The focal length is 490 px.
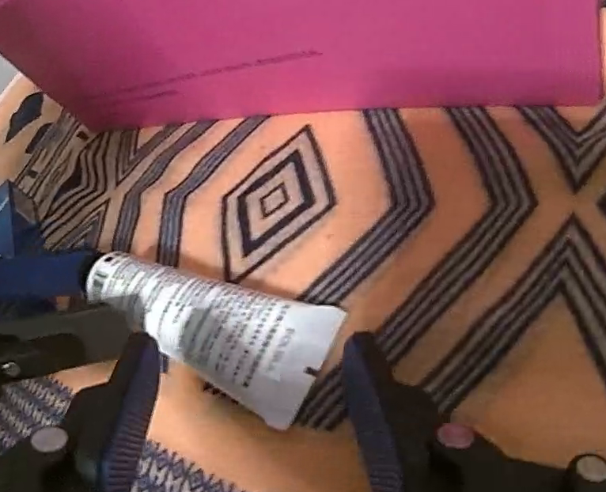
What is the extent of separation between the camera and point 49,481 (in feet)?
0.212

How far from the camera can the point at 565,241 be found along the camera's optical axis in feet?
0.385

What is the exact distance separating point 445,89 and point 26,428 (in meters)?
0.210

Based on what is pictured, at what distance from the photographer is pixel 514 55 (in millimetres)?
131

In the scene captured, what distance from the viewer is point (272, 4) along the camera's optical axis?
0.145 m

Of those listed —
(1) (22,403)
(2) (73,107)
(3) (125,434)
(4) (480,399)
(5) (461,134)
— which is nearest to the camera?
(3) (125,434)

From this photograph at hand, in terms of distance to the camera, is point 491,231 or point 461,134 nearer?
point 491,231

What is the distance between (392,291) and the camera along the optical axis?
5.35 inches

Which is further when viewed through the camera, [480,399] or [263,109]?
[263,109]

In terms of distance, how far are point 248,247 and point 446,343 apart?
3.12 inches

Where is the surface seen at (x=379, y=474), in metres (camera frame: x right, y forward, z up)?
(0.015, 0.084, -0.043)

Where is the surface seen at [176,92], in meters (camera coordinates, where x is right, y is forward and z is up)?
(-0.059, 0.215, 0.072)

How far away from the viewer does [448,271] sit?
5.14 inches

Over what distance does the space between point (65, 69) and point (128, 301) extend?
0.490 ft

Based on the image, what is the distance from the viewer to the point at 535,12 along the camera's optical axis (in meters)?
0.113

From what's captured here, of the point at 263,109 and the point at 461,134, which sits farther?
the point at 263,109

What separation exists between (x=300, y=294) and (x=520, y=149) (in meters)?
0.082

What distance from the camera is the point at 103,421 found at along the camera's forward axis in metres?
0.079

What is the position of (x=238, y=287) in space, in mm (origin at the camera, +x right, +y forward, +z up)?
(-20, 151, -13)

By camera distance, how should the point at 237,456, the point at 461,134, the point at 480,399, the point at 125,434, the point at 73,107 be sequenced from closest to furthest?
the point at 125,434
the point at 480,399
the point at 237,456
the point at 461,134
the point at 73,107

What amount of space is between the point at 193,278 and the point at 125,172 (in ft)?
0.370

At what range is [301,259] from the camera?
157 mm

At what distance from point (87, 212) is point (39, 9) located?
10.8cm
